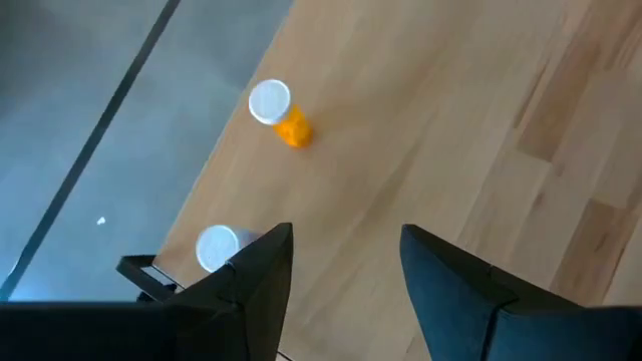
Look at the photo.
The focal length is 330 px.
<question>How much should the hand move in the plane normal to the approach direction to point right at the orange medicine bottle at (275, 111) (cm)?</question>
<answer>Shift 3.9 cm to the left and 2.9 cm up.</answer>
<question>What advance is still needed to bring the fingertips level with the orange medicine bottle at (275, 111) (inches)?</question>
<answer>Approx. 3.9 in.</answer>
